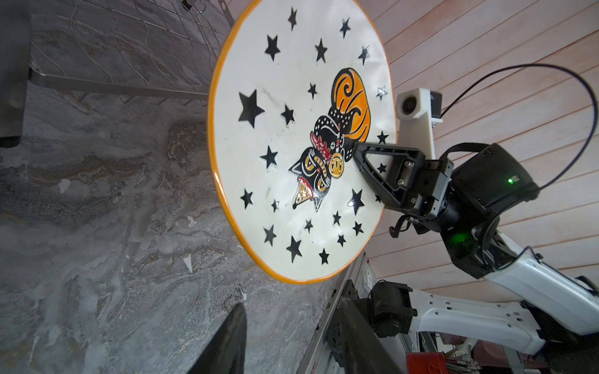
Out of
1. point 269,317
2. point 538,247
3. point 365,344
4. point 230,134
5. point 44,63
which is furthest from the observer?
point 538,247

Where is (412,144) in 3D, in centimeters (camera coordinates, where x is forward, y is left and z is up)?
(26.4, -15.0, 5.7)

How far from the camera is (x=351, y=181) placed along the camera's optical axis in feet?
0.727

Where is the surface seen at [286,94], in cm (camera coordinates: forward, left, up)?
(15.1, 0.5, 6.6)

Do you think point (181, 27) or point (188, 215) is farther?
point (181, 27)

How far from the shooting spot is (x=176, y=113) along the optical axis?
311 millimetres

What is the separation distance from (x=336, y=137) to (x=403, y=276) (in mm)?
734

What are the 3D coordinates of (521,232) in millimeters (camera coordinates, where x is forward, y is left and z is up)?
(596, -649, -104)

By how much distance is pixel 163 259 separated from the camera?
231 mm

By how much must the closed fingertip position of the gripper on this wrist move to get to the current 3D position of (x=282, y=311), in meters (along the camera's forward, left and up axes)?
(0.252, 0.017, -0.133)

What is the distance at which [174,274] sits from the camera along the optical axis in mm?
234

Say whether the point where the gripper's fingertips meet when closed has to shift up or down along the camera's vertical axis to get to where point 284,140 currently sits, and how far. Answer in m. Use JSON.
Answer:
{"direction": "up", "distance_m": 0.087}

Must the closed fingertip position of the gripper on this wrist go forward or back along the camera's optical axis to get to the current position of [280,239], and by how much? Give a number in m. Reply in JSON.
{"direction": "forward", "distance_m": 0.059}

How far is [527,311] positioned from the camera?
37.8 centimetres

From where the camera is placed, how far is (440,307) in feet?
1.318

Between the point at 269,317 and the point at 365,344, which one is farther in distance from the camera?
the point at 269,317

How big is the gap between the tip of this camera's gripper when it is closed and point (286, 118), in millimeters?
119

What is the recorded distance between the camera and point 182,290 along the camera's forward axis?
0.774ft

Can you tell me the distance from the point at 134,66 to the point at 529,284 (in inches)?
24.42

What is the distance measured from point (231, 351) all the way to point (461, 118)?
0.766 m

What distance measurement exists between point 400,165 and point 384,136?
0.035m

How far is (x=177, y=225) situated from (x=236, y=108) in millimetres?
192

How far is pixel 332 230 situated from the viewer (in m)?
0.201

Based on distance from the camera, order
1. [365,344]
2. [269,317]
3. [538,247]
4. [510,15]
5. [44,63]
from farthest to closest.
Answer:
[538,247] > [510,15] > [269,317] > [44,63] > [365,344]

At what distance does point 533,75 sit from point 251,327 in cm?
82.6

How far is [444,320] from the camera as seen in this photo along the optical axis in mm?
394

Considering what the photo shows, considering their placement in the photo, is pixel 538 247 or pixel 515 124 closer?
pixel 515 124
